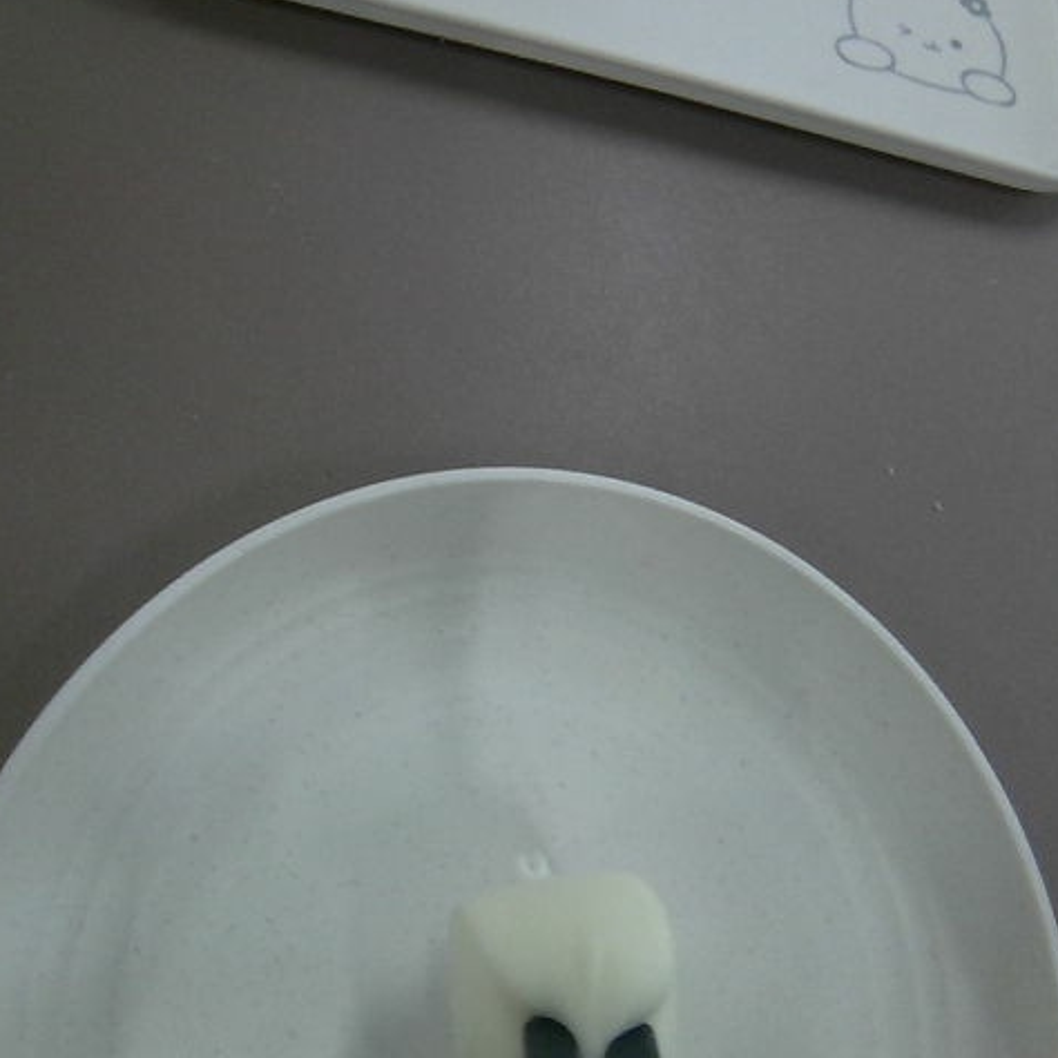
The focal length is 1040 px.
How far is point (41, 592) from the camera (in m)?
0.20
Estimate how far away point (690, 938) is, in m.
0.20
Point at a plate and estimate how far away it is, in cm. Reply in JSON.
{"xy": [454, 684], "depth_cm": 20.9}
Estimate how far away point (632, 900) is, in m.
0.17
